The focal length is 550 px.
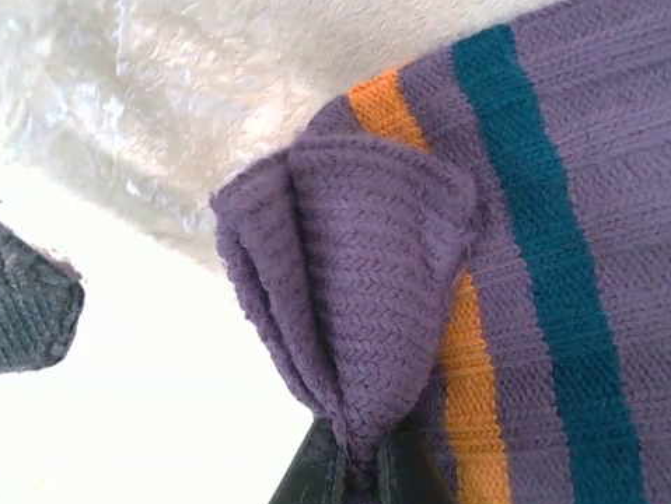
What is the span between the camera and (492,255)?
9.1cm

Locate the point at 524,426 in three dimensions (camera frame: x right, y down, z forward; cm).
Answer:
(3.1, 2.8, 8.9)

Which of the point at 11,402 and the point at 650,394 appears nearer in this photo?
the point at 650,394

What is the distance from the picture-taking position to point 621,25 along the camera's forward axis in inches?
3.25

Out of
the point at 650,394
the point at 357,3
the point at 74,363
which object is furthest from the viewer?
the point at 74,363

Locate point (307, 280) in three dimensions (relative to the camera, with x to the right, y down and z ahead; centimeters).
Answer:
(-0.5, 0.5, 9.3)

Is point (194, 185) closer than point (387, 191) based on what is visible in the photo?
No

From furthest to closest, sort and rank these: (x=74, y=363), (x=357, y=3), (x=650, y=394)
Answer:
(x=74, y=363) → (x=357, y=3) → (x=650, y=394)

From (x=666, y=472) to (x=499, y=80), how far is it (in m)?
0.065

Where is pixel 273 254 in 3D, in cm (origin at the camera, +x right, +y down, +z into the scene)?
(-1.0, 0.0, 9.1)

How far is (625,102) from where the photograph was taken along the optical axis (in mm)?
83

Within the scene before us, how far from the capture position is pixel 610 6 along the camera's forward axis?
83 mm

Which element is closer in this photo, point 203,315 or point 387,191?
point 387,191

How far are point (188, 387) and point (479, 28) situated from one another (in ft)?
0.318

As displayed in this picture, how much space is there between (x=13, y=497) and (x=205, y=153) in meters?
0.113

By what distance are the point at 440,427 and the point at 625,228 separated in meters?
0.045

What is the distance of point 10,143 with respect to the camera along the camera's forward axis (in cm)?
15.5

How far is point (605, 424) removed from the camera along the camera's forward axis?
82 mm

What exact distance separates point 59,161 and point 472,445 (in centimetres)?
12.3

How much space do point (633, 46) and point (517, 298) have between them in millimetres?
43

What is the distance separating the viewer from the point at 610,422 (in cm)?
8.2

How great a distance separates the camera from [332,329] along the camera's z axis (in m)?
0.089

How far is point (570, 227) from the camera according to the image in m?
0.085
